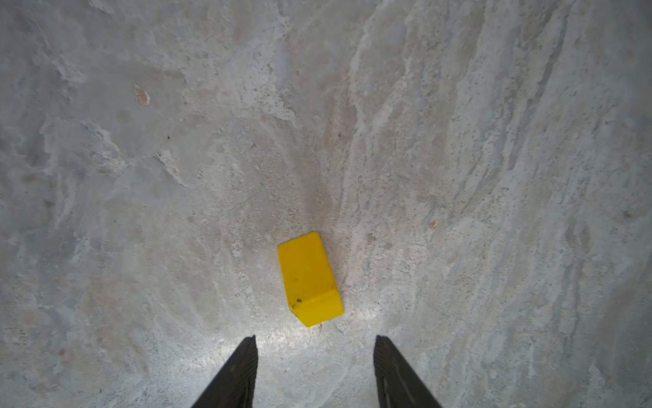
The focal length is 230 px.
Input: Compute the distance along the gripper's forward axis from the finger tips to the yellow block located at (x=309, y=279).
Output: 4.5cm
